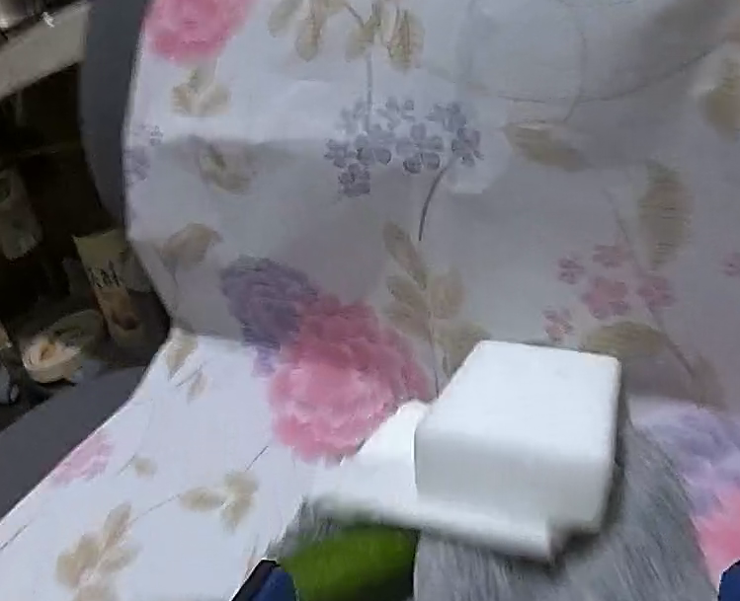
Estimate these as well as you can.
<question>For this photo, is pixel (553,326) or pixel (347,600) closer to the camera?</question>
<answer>pixel (347,600)</answer>
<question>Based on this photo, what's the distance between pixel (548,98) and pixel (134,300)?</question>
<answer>85.0 cm</answer>
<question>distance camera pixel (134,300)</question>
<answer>94.3 cm</answer>
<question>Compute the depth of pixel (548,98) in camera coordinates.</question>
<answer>22.7 cm</answer>
